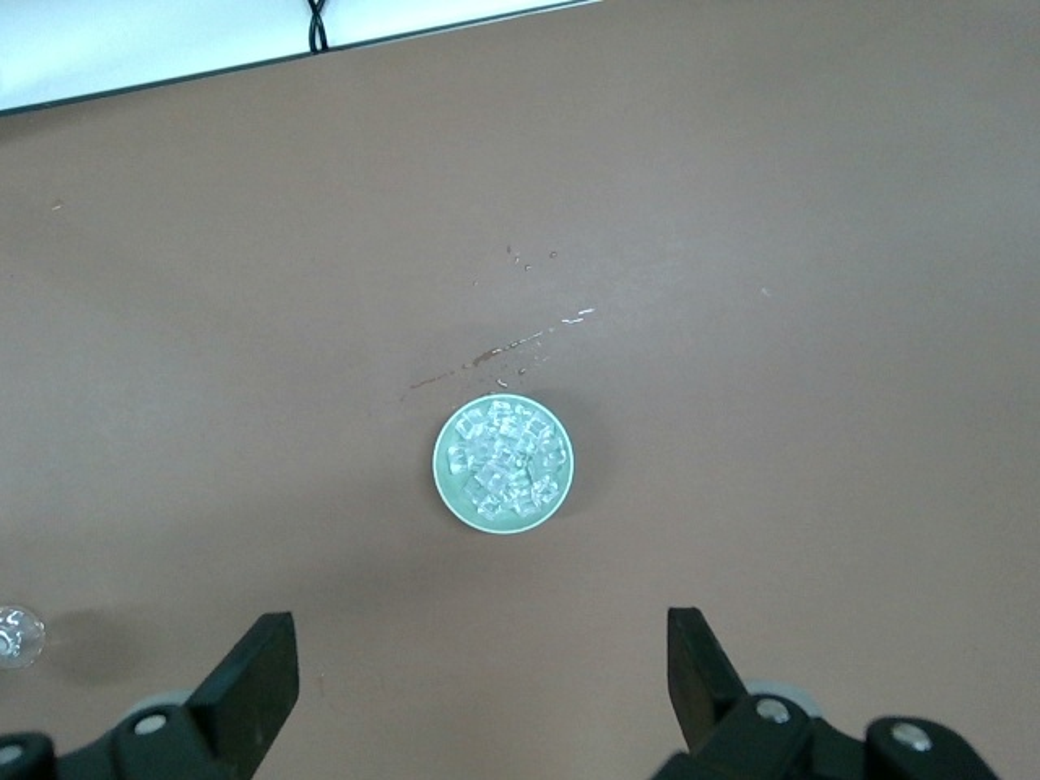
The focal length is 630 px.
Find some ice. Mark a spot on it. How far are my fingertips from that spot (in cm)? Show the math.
Where the fingertips would meet: at (482, 621), depth ≈ 16.4 cm
Ice: at (504, 462), depth ≈ 61.7 cm
Forward = object depth - fingertip depth = 61.7 - 16.4 = 45.3 cm
Right of the fingertips ≈ -0.8 cm
Down from the fingertips ≈ 0.8 cm
Distance = sqrt(forward^2 + right^2 + down^2) = sqrt(45.3^2 + (-0.8)^2 + 0.8^2) = 45.3 cm
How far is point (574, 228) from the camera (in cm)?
64.0
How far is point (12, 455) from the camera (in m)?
0.654
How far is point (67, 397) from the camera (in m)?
0.651
